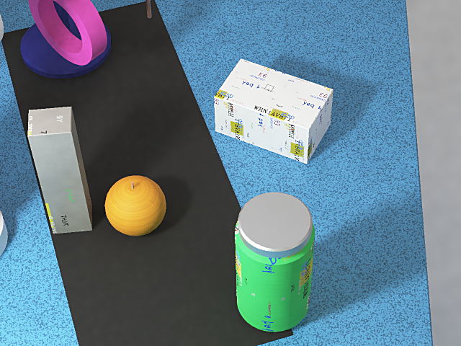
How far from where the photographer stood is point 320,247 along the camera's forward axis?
1.167 meters

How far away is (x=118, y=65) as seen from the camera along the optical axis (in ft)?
4.484

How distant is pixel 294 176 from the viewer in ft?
4.056

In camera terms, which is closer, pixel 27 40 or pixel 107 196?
pixel 107 196

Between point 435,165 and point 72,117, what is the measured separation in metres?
1.305

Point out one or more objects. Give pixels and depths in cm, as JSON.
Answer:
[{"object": "box", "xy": [273, 110], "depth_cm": 122.0}]

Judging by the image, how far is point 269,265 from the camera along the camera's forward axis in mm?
992

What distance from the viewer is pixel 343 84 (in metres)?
1.337

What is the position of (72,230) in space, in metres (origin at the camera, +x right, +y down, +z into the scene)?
(-0.187, 0.068, 1.184)

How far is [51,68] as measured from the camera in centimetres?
134.6

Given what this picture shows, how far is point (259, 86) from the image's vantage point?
124.7 cm

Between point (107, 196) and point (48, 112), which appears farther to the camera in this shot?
point (107, 196)

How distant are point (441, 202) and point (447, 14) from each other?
24.08 inches

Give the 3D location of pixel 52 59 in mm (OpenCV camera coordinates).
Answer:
(-242, -154, 1357)

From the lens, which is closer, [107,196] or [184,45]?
[107,196]

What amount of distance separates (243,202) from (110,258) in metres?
0.175

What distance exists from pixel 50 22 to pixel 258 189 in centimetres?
32.5

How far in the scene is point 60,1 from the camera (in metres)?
1.147
